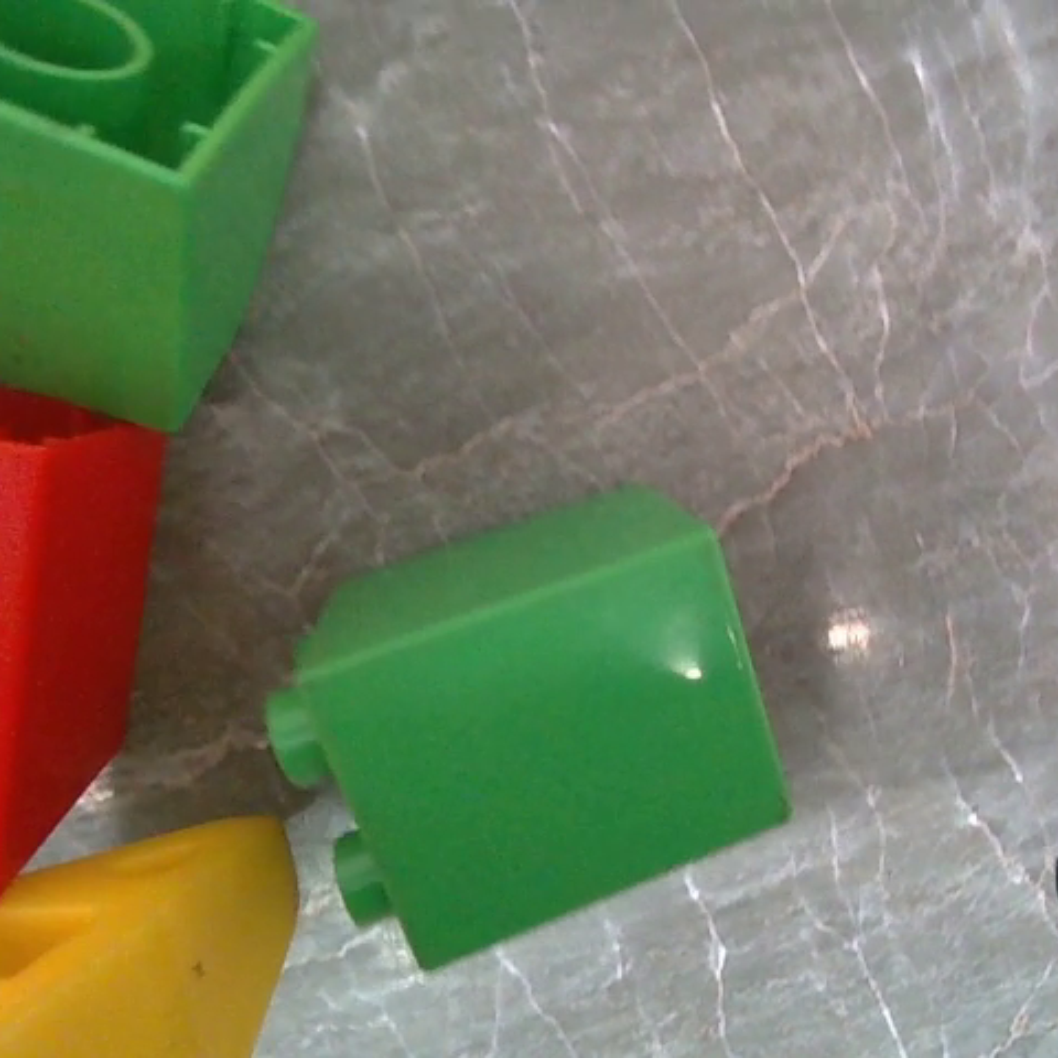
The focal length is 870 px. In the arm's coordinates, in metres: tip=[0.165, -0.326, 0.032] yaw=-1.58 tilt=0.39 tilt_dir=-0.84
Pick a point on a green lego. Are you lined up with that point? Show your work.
Green lego: pixel (527, 699)
Spot straight below the gripper: (624, 763)
Offset right in the image ≈ -0.015 m
Offset up in the image ≈ 0.024 m
Image right, in the arm's axes = (cos(yaw), sin(yaw)) = (cos(-1.58), sin(-1.58)) = (-0.009, -1.000)
Image up, in the arm's axes = (-sin(yaw), cos(yaw)) = (1.000, -0.009)
Move = offset right · image right + offset up · image up = -0.015 · (-0.009, -1.000) + 0.024 · (1.000, -0.009) = (0.024, 0.015) m
Target = tip + move = (0.165, -0.326) + (0.024, 0.015) = (0.189, -0.311) m
Distance to move = √(0.024² + 0.015²) = 0.028 m
Lined up (within 0.02 m)? 0.028 ≥ 0.02, so no
